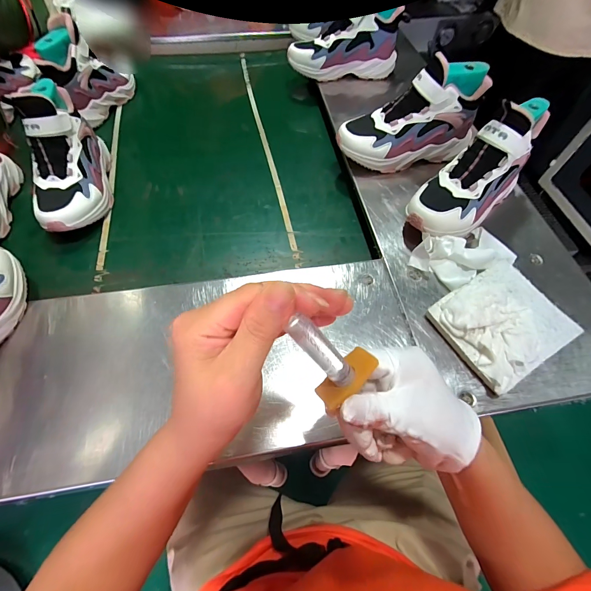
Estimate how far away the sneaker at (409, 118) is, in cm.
52.6
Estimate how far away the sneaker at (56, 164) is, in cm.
50.2
